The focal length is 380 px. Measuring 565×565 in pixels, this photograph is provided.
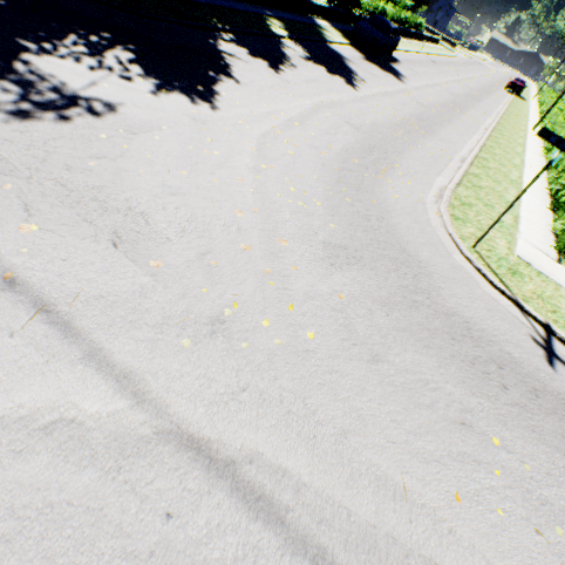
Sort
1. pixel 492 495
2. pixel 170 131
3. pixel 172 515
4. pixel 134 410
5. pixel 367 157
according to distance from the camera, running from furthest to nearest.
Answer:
pixel 367 157, pixel 170 131, pixel 492 495, pixel 134 410, pixel 172 515

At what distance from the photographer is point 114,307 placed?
376 centimetres

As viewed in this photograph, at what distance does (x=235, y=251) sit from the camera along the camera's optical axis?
4.91m

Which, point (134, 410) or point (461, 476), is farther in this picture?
point (461, 476)

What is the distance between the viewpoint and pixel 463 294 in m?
6.23

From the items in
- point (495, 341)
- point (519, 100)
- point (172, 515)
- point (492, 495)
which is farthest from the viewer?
point (519, 100)

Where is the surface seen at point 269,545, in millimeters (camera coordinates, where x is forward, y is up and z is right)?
(2889, -1906, -84)

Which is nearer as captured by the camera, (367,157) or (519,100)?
(367,157)

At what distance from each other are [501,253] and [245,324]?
638 cm

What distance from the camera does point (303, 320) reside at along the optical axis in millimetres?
4507

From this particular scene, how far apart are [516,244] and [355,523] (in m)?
7.81

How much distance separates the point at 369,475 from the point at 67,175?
4804 millimetres

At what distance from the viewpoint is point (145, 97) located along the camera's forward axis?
6853 mm

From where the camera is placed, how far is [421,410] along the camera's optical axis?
13.8 ft

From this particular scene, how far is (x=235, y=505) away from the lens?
2.99m

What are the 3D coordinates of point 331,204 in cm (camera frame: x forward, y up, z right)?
(667, 143, 90)

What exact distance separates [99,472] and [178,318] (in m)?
1.48

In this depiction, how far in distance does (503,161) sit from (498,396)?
41.6 feet

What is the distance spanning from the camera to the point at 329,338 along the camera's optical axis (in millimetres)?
4472

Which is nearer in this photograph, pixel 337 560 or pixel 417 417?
pixel 337 560

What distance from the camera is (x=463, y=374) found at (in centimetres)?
487

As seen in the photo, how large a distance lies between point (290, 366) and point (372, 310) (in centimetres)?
166

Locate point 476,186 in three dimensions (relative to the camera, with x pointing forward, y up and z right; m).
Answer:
(10.39, 2.81, 5.68)
